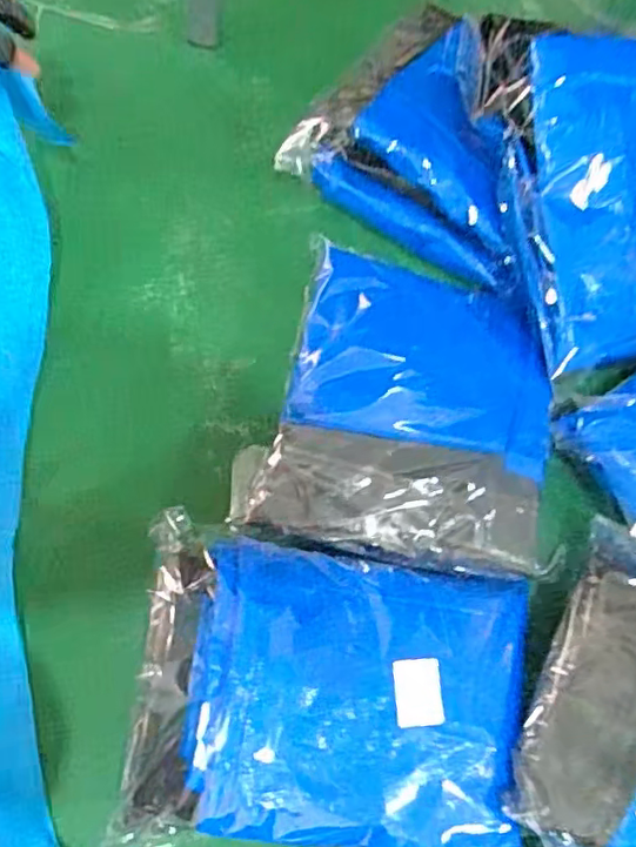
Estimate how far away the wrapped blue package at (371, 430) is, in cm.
53.6
